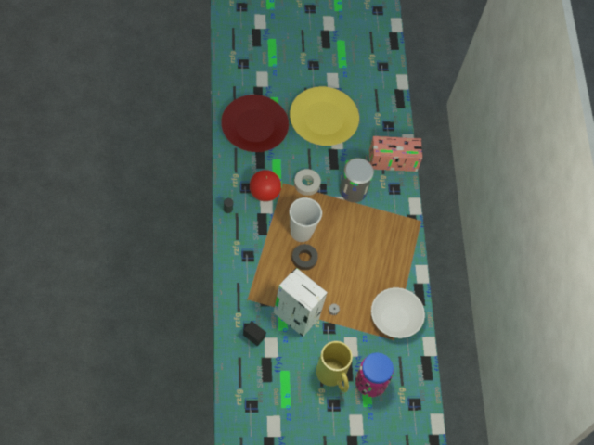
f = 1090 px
the spot at (333,306) range from camera: 2.67 m
the spot at (37,410) observed depth: 3.11 m
distance from camera to the bowl near (397,312): 2.69 m
